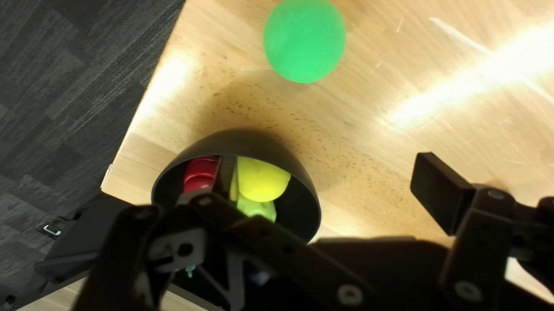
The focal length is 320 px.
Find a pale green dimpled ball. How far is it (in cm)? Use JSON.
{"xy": [304, 33], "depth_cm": 20.2}
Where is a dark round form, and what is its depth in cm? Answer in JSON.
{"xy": [245, 143], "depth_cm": 28.9}
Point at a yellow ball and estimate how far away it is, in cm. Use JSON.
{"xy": [264, 179], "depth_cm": 30.2}
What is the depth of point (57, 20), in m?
1.155
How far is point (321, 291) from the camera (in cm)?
6.7
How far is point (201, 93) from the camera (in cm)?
29.9
